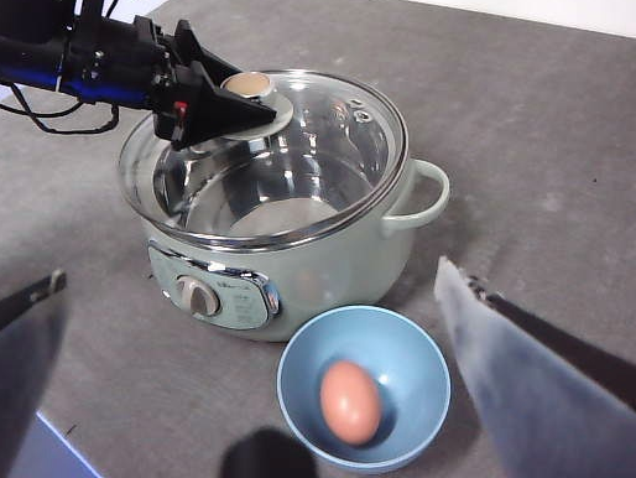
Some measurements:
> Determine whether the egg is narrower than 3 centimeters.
No
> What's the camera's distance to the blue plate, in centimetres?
42.6 centimeters
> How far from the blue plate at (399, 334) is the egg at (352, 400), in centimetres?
6.2 centimeters
